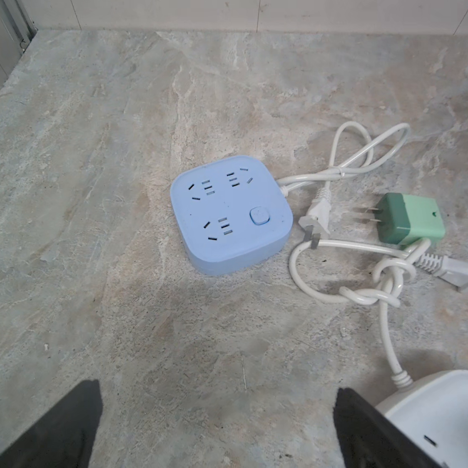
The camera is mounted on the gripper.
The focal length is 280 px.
[request] Seen from in front of a backlit sign showing this photo, does the loose green plug appear to the left or right of the blue square socket?
[reply] right
[request] If this photo were flipped horizontally, which side would the loose green plug be on, right or left?
[reply] left
